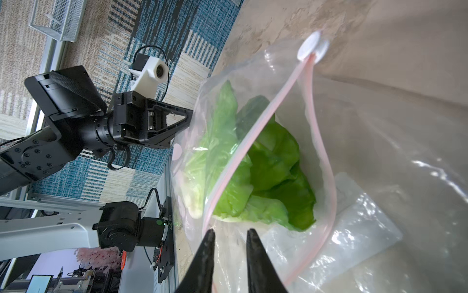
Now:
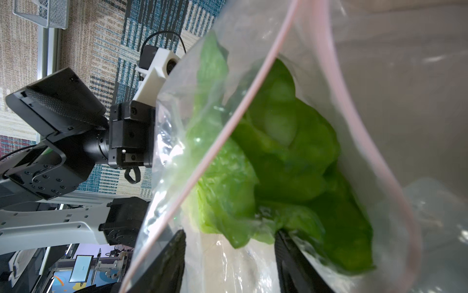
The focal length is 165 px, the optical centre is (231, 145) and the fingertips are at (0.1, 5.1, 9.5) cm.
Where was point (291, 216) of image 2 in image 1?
[269, 205]
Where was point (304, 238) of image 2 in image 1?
[276, 215]
